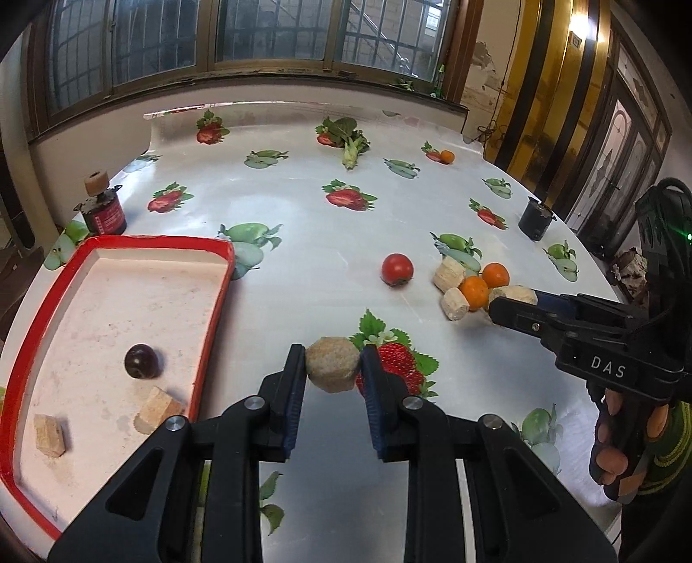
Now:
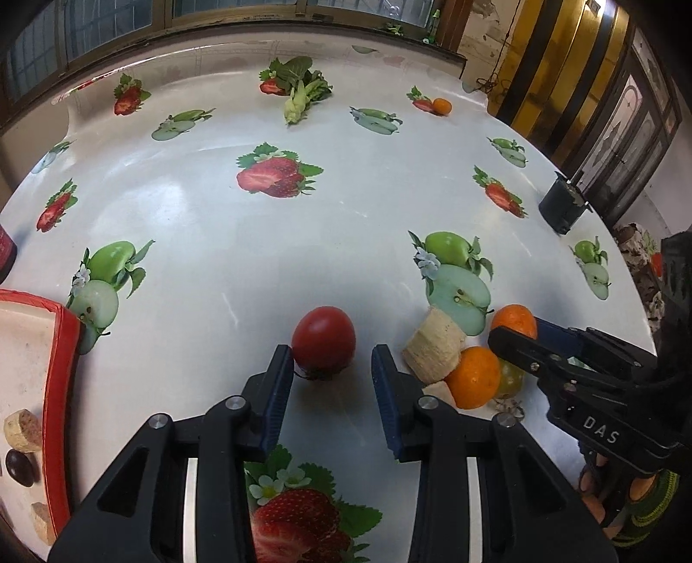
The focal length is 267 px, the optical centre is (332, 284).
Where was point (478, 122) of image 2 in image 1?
[475, 167]
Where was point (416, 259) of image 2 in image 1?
[436, 245]
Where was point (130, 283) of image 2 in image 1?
[271, 244]
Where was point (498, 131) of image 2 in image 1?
[490, 173]
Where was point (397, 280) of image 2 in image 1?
[426, 253]
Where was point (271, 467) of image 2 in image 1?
[375, 330]
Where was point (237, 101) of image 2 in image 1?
[302, 147]
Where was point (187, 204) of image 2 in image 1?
[297, 208]
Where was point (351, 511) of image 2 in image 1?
[421, 358]
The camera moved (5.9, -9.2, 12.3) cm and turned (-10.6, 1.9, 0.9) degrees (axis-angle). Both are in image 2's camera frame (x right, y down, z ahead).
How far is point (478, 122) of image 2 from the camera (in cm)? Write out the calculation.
Match in image 1: (475, 167)
Lens distortion: too large to triangulate
Estimated depth ≈ 41.2 cm
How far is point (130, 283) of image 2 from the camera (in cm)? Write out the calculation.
Match in image 1: (271, 244)
Lens distortion: too large to triangulate
Estimated depth ≈ 14.2 cm
